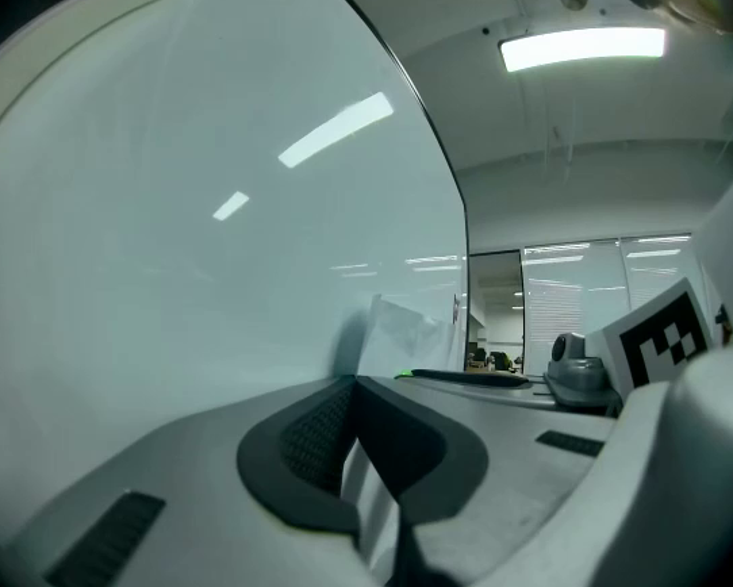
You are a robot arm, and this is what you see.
Point (359, 156) is how far from the camera, in m? Digits only.
0.117

Distance between the paper near (409, 334) and point (227, 240) please
Answer in m. Digits only.
0.136

Tell me which of point (371, 356) and the paper near (409, 334) is more distant from the lens.
paper near (409, 334)

